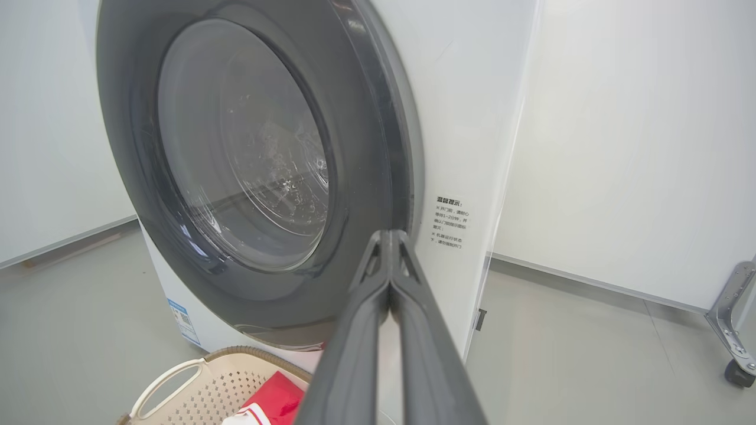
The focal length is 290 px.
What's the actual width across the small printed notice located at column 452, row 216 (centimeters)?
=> 3.2 centimeters
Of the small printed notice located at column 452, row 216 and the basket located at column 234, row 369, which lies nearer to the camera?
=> the small printed notice
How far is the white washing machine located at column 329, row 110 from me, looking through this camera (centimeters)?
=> 22.9 centimeters
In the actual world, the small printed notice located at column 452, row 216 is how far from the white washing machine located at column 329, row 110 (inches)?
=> 5.7 inches
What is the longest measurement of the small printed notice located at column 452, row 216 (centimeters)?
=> 4.8 centimeters
